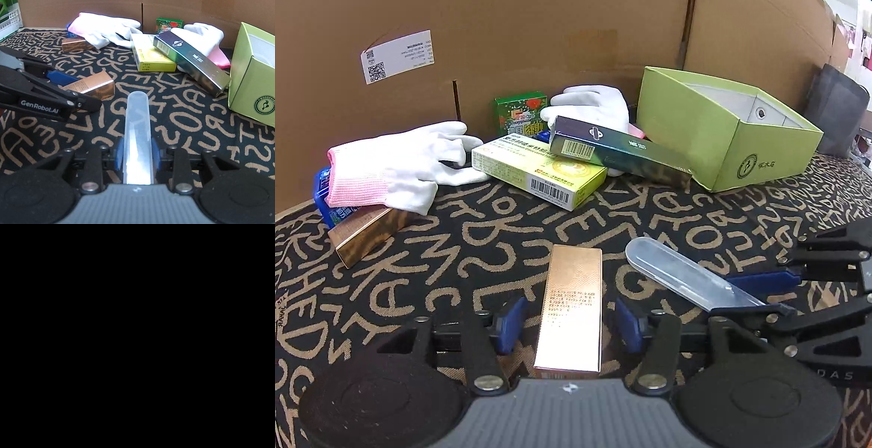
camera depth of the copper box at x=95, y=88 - 194mm
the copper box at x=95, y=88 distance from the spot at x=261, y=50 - 309mm
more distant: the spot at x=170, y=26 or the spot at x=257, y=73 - the spot at x=170, y=26
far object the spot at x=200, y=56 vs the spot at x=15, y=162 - the spot at x=200, y=56
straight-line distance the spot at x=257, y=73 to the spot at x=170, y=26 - 233mm
